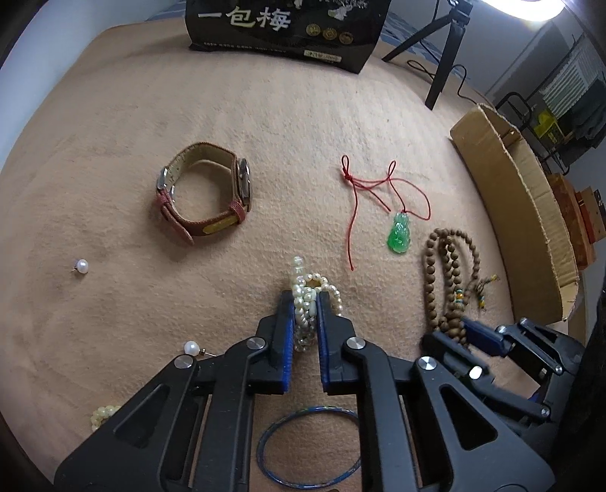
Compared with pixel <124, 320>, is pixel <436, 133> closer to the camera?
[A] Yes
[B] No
B
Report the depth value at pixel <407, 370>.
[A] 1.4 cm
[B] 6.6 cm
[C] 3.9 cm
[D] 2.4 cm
B
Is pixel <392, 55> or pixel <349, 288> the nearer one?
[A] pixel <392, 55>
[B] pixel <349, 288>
B
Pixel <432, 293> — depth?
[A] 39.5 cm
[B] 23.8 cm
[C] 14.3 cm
C
